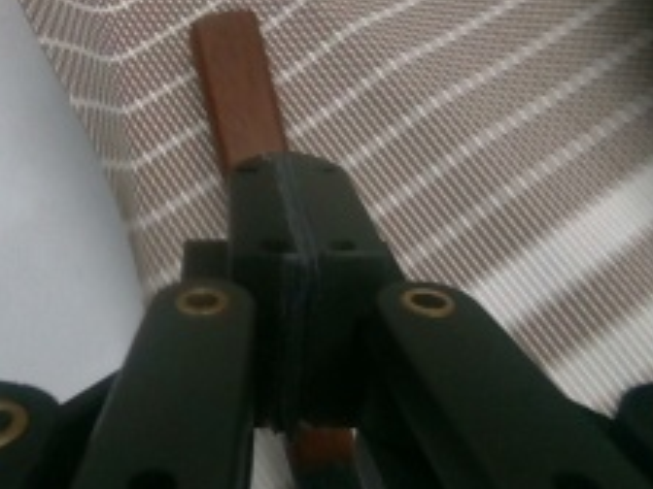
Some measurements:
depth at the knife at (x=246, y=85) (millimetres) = 138
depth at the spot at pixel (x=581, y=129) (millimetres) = 150
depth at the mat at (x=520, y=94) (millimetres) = 150
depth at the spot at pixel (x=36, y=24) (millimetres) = 116
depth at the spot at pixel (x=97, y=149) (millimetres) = 117
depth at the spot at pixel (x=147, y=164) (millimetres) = 133
